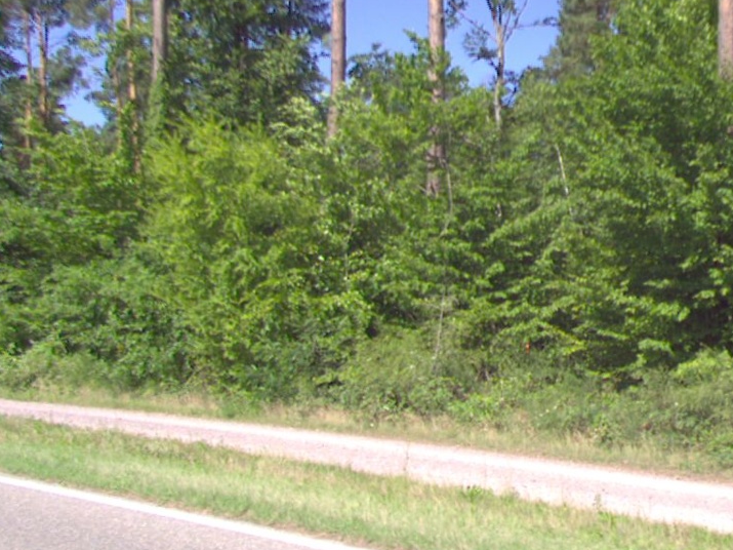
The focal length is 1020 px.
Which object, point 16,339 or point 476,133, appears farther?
point 16,339

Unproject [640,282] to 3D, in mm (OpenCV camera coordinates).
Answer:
(4659, 126, 16921)

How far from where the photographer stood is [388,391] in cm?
1807

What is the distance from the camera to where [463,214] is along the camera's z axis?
21548 millimetres

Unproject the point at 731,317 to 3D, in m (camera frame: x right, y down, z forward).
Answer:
(6.60, 0.74, 17.77)

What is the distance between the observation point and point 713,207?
15659 mm

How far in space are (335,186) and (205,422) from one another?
6.36m

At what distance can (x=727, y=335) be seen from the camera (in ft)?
54.2

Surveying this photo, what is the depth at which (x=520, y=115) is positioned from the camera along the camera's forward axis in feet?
78.4

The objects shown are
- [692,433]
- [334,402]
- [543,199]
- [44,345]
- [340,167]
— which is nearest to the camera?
[692,433]

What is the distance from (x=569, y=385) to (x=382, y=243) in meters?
5.88

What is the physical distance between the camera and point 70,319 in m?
25.6

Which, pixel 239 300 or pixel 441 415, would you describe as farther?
pixel 239 300

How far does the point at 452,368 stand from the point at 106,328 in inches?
401

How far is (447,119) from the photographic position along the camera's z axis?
68.2 feet

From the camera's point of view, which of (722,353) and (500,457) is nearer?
(500,457)

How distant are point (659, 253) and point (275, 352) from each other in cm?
756

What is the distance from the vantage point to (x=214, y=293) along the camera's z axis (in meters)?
21.5

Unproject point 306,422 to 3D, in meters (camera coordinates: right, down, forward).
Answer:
(-1.02, 2.54, 18.47)

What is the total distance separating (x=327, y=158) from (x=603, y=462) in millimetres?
11413

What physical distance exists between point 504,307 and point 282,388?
4.53 meters

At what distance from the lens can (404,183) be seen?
83.9 feet

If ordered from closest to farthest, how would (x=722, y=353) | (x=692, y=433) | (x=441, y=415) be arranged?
(x=692, y=433) < (x=722, y=353) < (x=441, y=415)
